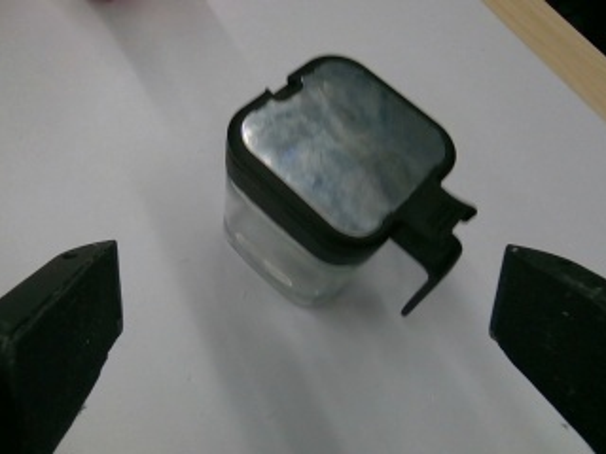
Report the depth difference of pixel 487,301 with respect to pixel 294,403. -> 4.4 cm
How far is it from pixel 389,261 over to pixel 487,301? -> 6.0 cm
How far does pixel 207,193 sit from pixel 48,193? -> 8.7 cm
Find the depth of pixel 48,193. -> 21.4 cm
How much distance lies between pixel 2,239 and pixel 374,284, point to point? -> 20.0 cm
